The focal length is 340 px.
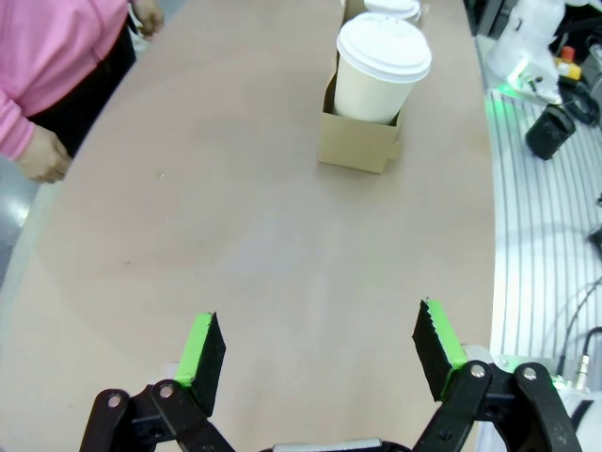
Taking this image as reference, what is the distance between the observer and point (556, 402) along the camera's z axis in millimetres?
69

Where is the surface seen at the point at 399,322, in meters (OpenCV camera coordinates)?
(0.107, 0.099, 0.351)

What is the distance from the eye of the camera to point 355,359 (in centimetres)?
33.7

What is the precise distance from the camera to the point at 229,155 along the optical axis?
1.432 feet

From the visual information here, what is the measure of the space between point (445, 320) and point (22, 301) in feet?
1.662

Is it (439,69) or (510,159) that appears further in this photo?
(510,159)

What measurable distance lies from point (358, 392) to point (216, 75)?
0.492 metres

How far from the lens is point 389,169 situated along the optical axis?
1.397 feet

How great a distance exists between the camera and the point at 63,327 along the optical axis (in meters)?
0.346

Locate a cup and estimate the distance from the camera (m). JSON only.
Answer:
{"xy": [381, 67], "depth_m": 0.266}

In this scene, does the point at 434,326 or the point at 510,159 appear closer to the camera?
the point at 434,326

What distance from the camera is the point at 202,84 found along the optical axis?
492 mm

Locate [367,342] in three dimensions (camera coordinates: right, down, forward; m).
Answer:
(0.070, 0.118, 0.344)

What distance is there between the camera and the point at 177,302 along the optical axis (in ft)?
1.187

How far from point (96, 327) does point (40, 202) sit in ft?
5.155

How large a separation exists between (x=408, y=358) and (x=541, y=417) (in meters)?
0.288

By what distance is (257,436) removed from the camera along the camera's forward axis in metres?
0.306

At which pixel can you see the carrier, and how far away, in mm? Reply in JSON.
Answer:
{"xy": [356, 142], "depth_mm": 378}

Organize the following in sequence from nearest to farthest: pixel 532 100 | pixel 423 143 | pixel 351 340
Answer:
pixel 351 340 < pixel 423 143 < pixel 532 100
